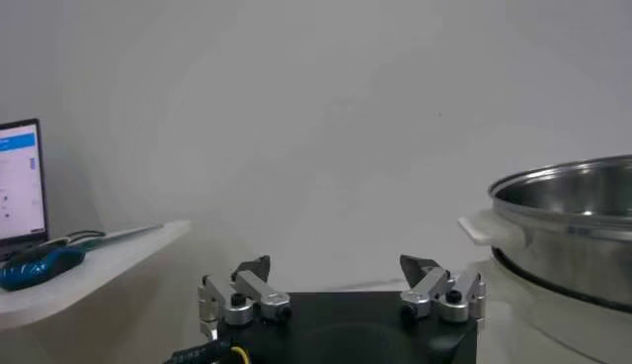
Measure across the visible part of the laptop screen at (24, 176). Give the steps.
True span ≈ 24.6 cm
Opposite edges: (24, 120), (24, 242)
Span in the image = 242 − 120 = 122 px
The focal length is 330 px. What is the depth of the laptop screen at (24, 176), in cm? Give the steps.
Distance = focal length × true span / span in the image = 330 × 24.6 / 122 = 66.5 cm
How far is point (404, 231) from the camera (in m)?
0.67
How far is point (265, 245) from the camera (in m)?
0.70
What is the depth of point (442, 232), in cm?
65.8
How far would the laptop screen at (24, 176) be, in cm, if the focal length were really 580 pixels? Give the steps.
Distance = focal length × true span / span in the image = 580 × 24.6 / 122 = 117.0 cm
